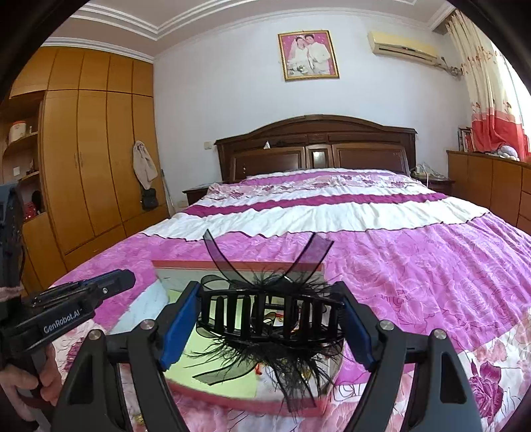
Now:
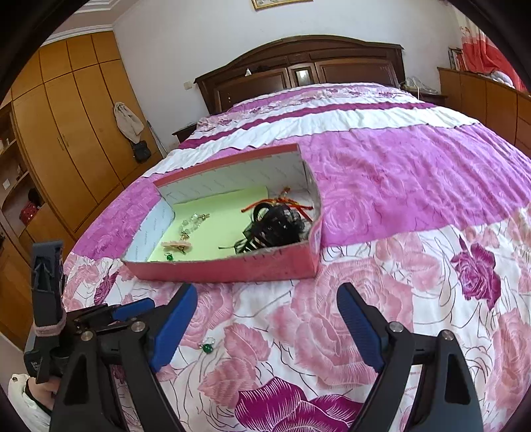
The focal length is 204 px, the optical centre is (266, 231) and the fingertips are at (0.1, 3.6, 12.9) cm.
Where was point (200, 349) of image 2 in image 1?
out of view
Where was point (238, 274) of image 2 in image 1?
[237, 406]
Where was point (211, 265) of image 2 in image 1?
[208, 395]
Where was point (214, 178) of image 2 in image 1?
[220, 279]
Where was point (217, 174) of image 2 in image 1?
[224, 276]
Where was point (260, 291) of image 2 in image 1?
[260, 425]
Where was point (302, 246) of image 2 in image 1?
[316, 400]
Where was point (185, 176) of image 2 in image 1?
[187, 268]
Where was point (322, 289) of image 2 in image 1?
[329, 430]
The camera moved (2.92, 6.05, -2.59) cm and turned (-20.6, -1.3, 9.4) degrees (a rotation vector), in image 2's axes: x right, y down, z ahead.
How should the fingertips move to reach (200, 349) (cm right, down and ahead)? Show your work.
Match in image 1: out of view, so can't triangulate
Depth by eye ≈ 17.1 cm
Right of the camera ≈ -6.5 cm
Down from the camera ≈ 11.8 cm
From the fingertips = (right, down, depth) - fingertips = (-6.5, 11.8, 17.1) - (0.1, 3.6, 12.9) = (-6.6, 8.2, 4.2) cm
Would closing now pinch that exact spot? no
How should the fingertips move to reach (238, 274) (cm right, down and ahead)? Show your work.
Match in image 1: (237, 406)
Lens distortion: too large to triangulate
Depth by eye ≈ 21.2 cm
Right of the camera = (x - centre x) × depth / focal length = (238 - 266) × 21.2 / 204 = -2.9 cm
Down from the camera = (y - centre y) × depth / focal length = (274 - 231) × 21.2 / 204 = 4.5 cm
From the fingertips = (right, down, depth) - fingertips = (-2.9, 4.5, 21.2) - (0.1, 3.6, 12.9) = (-3.0, 0.9, 8.3) cm
Would closing now pinch that exact spot? no
